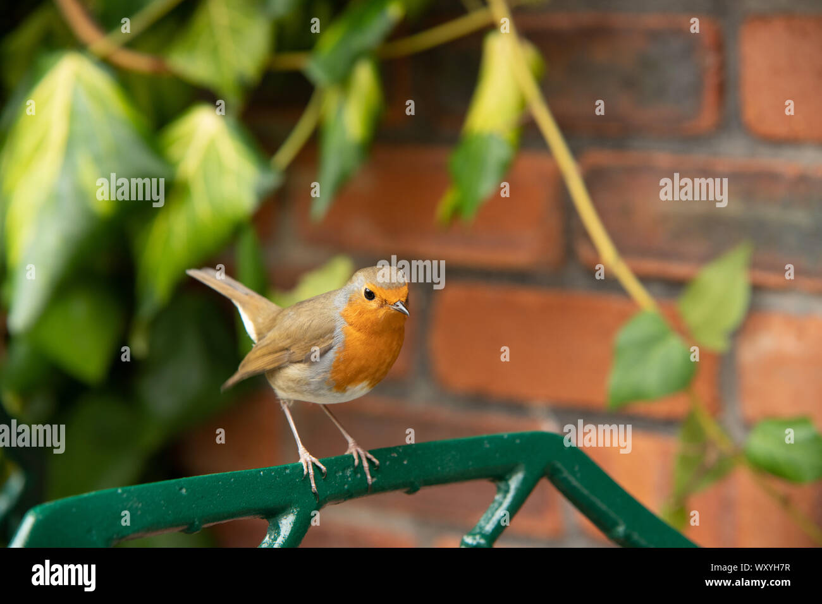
Estimate the distance between the camera and the bird at [322, 346]. I need it in centimetres. Format: JSON
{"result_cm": 69.5}
Tell me how much more distant the point at [352, 354] is than the point at [275, 493]. I need it in centimetres. Format: JSON
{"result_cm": 11.3}
The brick at [594, 75] nearer to the lens than the painted green metal frame at [351, 481]? Format: JSON
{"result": false}
What distance separates the point at [612, 445] from the camera? I need it in centimetres. Format: JSON
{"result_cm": 99.7}
i need the depth for the point at [73, 352]
I need it in centimetres. Format: JSON
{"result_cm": 102.6}
I want to know how far the brick at [594, 75] is from the bird at [322, 346]. I need it in centimetres. Format: JSON
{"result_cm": 36.5}
How much distance lies between the point at [612, 445] and the painted green metal frame at [351, 481], point to point? I need it in centimetres. Format: JSON
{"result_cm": 44.0}
